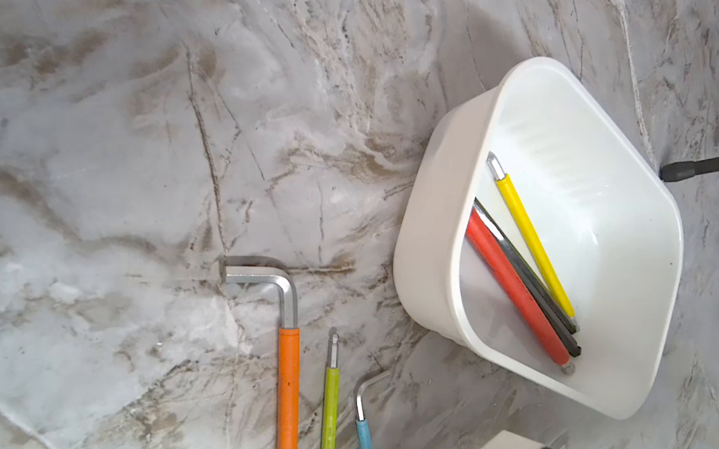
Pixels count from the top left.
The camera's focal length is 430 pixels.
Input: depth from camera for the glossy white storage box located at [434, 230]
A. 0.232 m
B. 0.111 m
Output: A
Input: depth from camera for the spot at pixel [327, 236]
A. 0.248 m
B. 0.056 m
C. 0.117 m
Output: A
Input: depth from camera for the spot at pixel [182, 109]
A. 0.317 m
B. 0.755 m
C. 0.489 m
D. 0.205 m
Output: D
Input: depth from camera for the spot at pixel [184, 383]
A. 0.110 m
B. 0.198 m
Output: B
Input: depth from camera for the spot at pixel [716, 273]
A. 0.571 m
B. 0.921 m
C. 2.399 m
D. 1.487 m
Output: A
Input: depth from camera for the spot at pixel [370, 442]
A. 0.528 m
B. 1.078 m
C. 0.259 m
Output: C
